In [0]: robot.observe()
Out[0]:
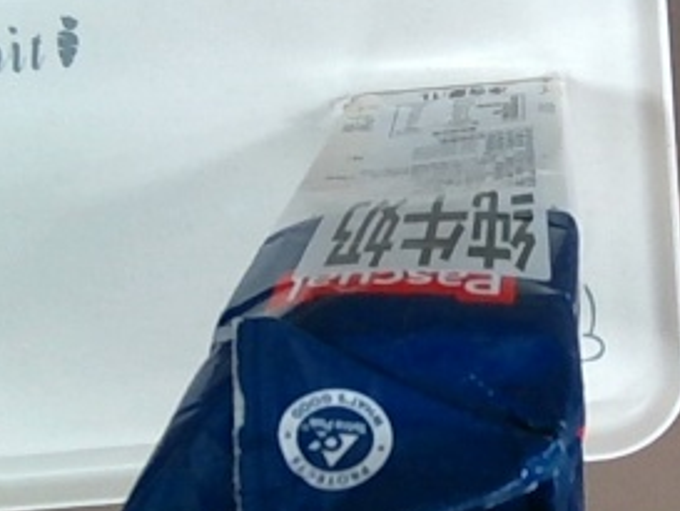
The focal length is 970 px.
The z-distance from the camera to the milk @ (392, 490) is 15 cm.
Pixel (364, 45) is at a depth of 31 cm.
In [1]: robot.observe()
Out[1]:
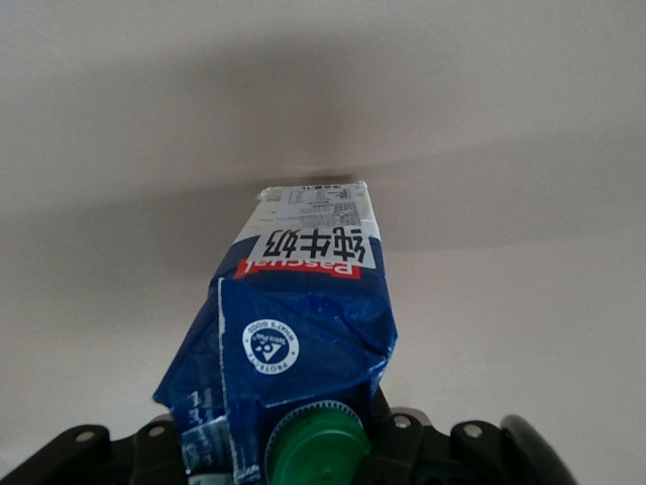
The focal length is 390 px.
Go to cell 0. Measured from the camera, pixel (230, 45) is 32 cm away.
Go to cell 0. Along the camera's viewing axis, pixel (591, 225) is 32 cm out.
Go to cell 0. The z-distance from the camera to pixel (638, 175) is 30 cm.
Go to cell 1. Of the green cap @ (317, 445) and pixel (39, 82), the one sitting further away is pixel (39, 82).
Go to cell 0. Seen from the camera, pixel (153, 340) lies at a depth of 37 cm.
